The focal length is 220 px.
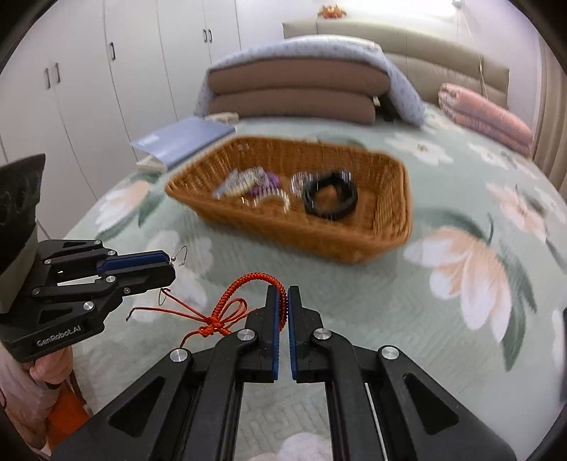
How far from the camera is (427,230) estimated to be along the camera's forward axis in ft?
0.785

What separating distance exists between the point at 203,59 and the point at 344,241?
71.14 inches

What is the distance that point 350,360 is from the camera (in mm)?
62

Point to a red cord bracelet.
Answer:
(248,283)

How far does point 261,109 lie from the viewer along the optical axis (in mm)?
637

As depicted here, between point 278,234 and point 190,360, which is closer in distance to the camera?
point 190,360

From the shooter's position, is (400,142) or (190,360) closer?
(190,360)

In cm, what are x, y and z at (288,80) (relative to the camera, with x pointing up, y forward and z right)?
(49.1, 55.9, 1.8)

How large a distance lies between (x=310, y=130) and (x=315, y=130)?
0.014m

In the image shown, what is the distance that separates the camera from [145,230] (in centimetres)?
28.6

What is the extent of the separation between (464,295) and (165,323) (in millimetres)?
313

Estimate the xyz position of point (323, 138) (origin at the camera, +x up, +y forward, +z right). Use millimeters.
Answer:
(234, 478, 97)

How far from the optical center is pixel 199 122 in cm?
55.6

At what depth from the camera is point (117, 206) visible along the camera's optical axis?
0.353 meters

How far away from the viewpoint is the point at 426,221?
0.252 m

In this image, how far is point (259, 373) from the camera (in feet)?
0.207

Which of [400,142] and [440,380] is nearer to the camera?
[440,380]

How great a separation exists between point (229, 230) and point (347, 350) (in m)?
0.224
